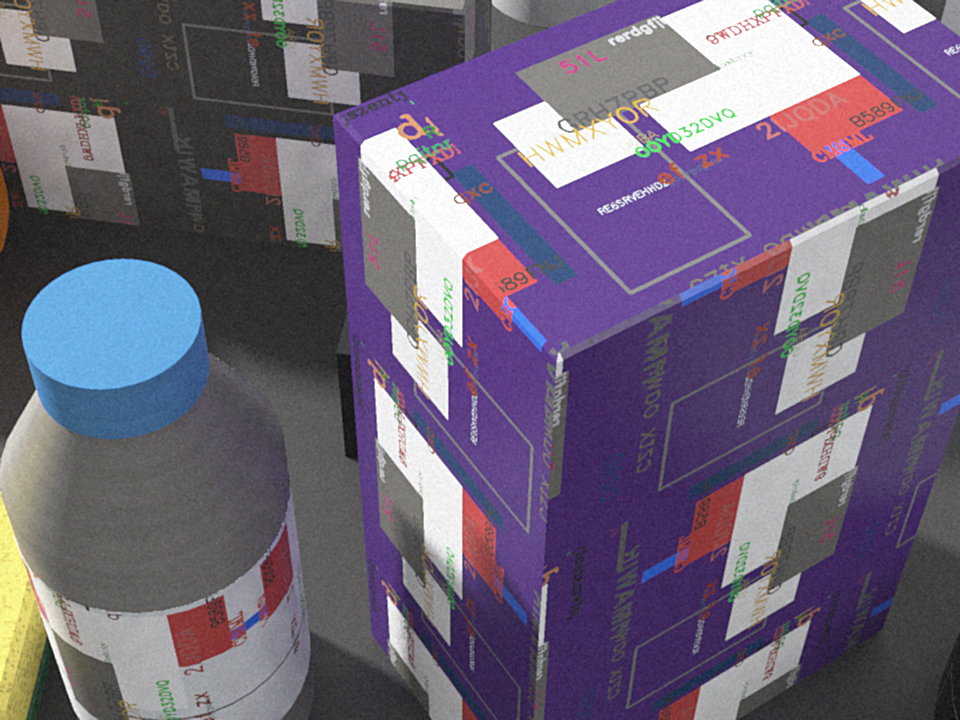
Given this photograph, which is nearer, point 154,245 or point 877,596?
point 877,596

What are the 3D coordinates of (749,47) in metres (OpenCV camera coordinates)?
(0.045, -0.052, 0.279)

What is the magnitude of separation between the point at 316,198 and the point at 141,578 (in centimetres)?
17.8

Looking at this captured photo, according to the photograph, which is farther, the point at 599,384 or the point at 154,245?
the point at 154,245

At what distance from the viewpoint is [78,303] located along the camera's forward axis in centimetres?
28.6

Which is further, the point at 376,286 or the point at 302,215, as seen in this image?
the point at 302,215

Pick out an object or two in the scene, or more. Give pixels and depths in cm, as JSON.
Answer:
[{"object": "bottle", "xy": [155, 508], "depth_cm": 29.0}]

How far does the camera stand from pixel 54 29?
0.423 m

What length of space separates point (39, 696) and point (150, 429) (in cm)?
11.5

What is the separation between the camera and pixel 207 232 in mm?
469

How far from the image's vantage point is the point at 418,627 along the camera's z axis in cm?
34.8

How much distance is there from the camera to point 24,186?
1.533 feet

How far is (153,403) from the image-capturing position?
279 millimetres

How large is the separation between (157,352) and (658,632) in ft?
0.354

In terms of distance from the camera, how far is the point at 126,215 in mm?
469

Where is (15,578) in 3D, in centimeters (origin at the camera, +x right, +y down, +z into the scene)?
(-10.1, 4.8, 36.4)

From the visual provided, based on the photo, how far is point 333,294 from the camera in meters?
0.455

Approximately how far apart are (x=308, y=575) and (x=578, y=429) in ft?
0.530
